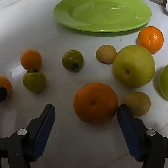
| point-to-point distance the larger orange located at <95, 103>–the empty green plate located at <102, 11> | 0.236 m |
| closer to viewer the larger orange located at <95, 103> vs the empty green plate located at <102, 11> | The larger orange |
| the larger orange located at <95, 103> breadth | 0.040 m |
